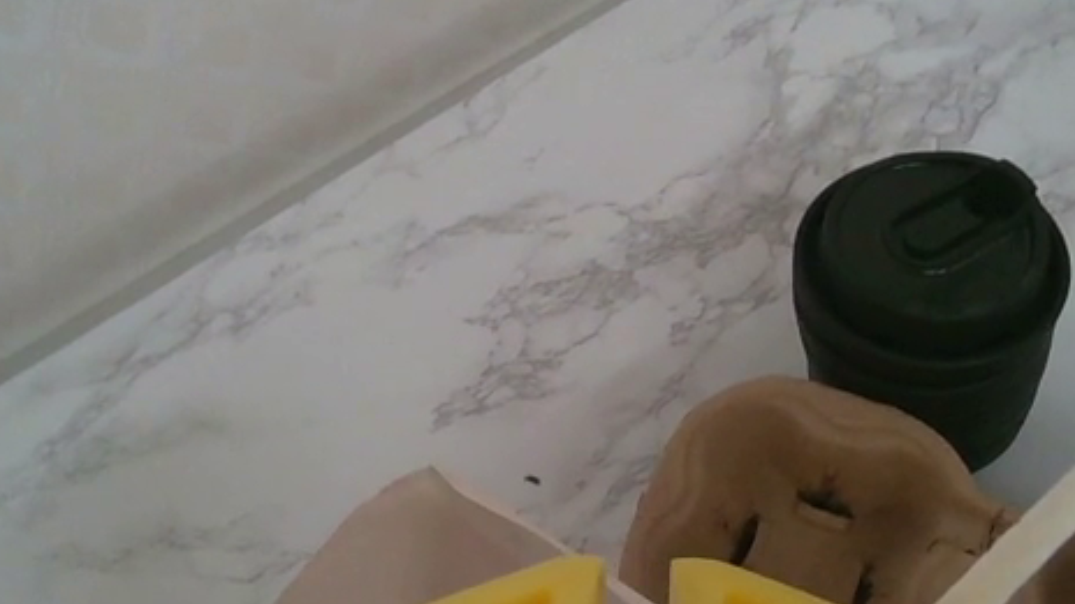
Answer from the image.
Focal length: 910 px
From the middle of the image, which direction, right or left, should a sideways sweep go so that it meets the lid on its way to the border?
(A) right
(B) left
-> A
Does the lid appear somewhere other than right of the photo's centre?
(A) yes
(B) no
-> B
